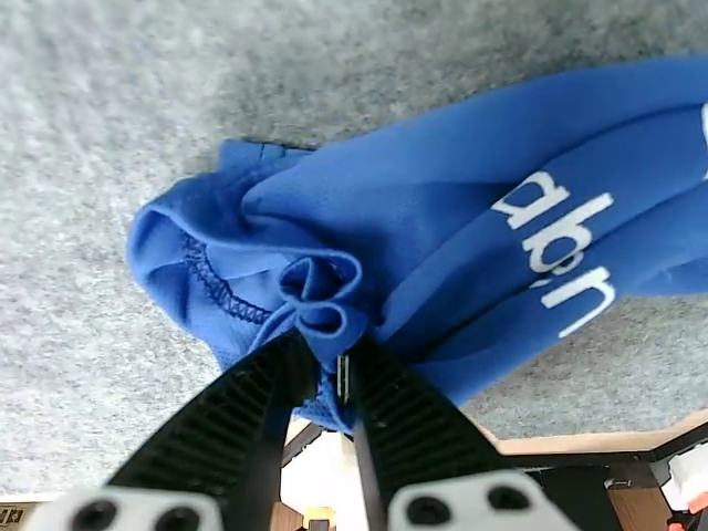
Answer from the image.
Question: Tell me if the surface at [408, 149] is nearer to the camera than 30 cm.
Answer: yes

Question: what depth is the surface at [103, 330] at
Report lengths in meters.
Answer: The distance from the camera to the surface at [103, 330] is 0.194 m.

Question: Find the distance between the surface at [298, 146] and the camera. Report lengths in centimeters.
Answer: The distance between the lens and the surface at [298, 146] is 14.9 cm.

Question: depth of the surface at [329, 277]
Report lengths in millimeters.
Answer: The distance from the camera to the surface at [329, 277] is 130 mm.

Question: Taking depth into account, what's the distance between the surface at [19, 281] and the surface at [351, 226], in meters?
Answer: The surface at [19, 281] and the surface at [351, 226] are 0.119 m apart.

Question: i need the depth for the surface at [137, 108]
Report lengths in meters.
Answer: The surface at [137, 108] has a depth from the camera of 0.137 m.

